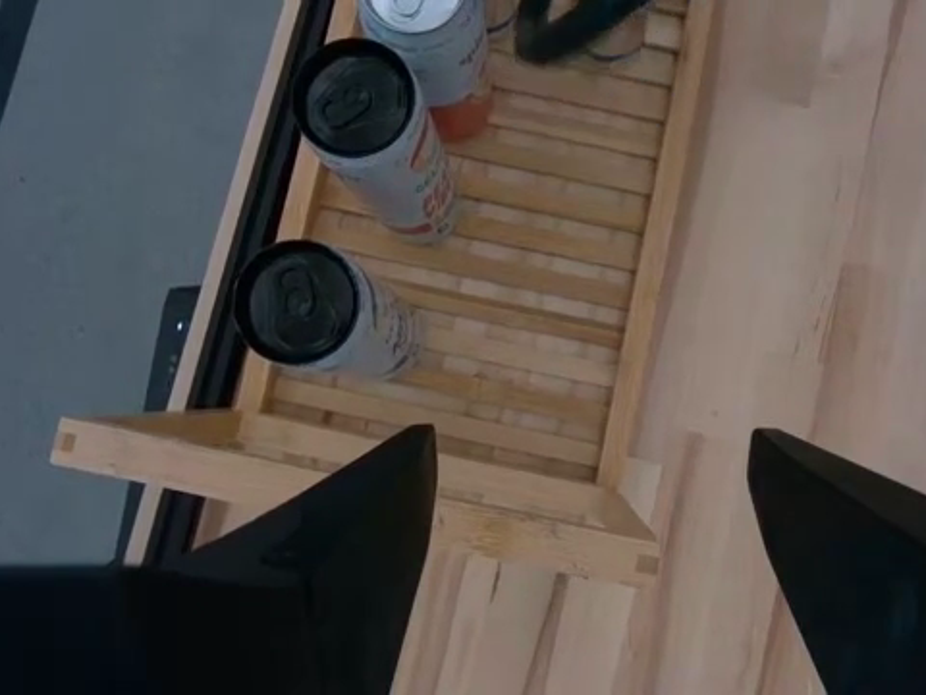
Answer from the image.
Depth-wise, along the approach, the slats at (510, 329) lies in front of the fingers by 30.9 cm.
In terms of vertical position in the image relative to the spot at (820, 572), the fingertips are further up.
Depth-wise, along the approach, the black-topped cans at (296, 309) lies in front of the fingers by 16.1 cm.
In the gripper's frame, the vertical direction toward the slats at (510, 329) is down.
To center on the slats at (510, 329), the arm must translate left.
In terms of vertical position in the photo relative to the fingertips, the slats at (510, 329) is further up.
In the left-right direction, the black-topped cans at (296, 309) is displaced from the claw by 12.1 cm left.
